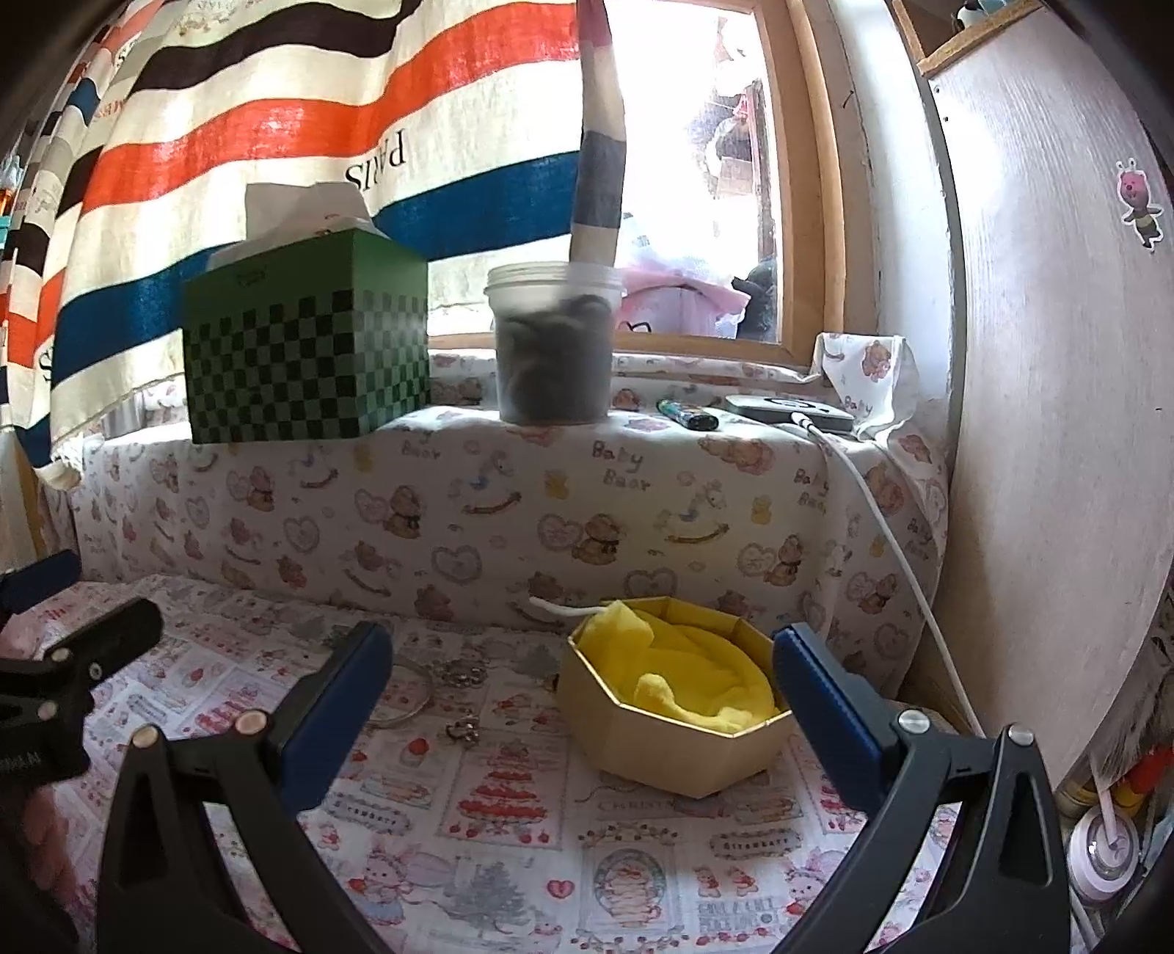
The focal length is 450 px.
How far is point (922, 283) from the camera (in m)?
0.259
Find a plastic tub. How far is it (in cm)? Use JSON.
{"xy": [552, 310], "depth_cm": 25.7}
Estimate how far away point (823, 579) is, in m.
0.264
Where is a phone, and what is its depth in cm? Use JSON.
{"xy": [829, 419], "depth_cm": 28.4}
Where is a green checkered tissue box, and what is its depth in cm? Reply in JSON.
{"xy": [303, 339], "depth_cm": 22.6}
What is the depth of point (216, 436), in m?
0.249
